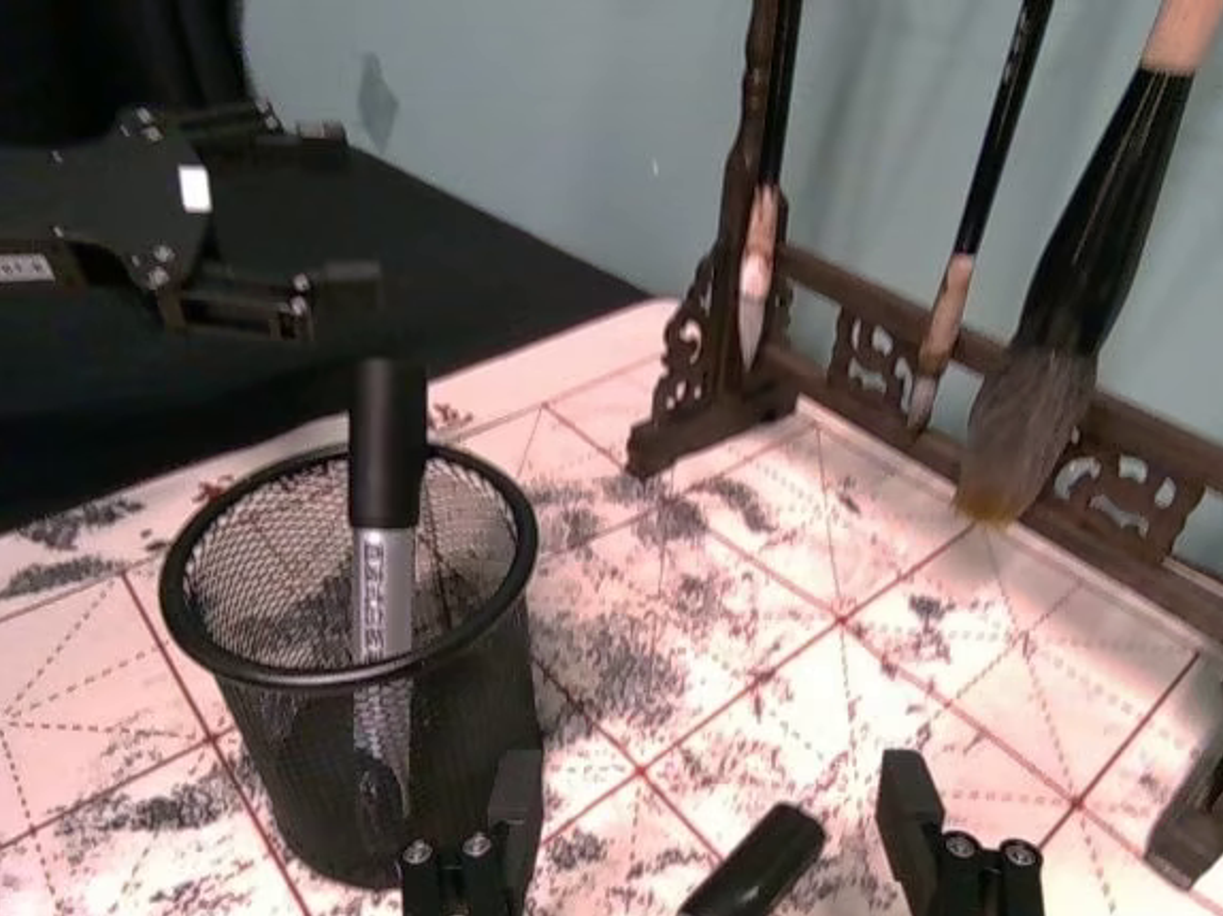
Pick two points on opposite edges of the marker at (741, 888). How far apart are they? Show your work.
True size ≈ 1.9 cm
Edge pixels: (716, 867), (771, 914)
Apparent size = sqrt((771 - 716)^2 + (914 - 867)^2) = 72 px
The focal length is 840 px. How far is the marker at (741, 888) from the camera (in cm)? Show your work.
Distance from the camera = focal length * true size / apparent size = 840 * 1.9 / 72 = 22.2 cm
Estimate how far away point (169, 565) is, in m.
0.199
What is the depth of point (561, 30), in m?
0.520
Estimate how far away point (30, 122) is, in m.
0.773
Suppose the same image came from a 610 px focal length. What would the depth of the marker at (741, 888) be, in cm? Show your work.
Distance from the camera = focal length * true size / apparent size = 610 * 1.9 / 72 = 16.1 cm
